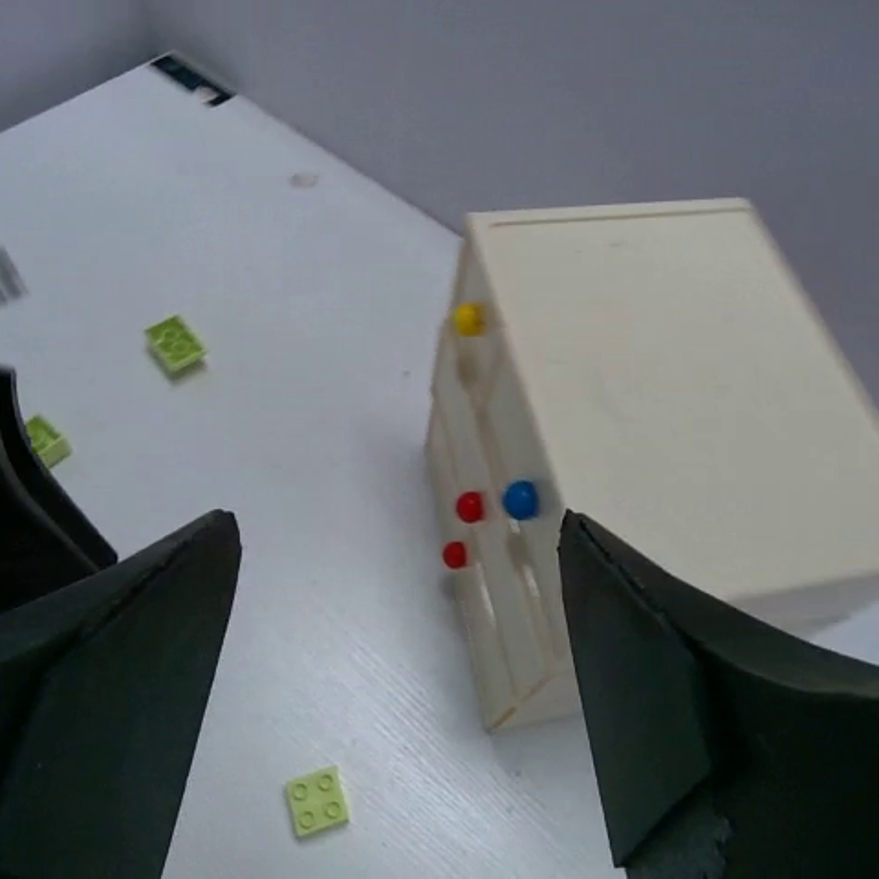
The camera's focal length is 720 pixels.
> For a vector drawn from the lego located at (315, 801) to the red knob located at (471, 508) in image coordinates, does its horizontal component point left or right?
Right
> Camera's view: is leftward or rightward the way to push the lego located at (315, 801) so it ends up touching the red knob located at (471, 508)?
Rightward
